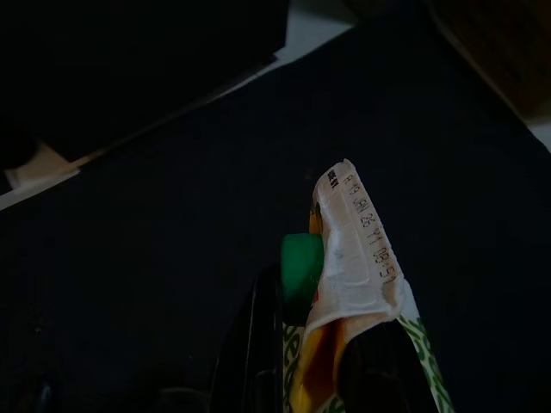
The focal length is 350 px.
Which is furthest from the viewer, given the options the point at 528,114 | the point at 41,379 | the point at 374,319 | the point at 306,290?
the point at 528,114

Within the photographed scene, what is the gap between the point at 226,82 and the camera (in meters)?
0.778

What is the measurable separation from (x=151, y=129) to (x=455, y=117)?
0.693 meters

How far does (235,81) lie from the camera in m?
0.815

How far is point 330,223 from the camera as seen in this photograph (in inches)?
3.92

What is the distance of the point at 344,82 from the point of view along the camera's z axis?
0.822 meters

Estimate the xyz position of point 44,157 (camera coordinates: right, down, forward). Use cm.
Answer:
(-49.0, -9.3, 74.1)

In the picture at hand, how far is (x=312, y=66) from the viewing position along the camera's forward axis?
83.0 centimetres

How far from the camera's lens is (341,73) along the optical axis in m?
0.828

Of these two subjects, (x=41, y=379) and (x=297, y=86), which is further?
(x=297, y=86)

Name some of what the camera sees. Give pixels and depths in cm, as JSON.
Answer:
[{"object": "green-capped carton", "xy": [352, 275], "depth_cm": 8.0}]

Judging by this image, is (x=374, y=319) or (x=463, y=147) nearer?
(x=374, y=319)

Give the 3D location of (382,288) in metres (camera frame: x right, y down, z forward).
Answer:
(0.023, 0.019, 0.075)

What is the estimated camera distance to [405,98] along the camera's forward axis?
0.817 m

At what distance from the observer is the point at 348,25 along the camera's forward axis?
864 millimetres

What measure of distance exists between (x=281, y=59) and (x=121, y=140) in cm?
41.0

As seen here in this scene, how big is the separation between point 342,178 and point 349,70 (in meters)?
0.791
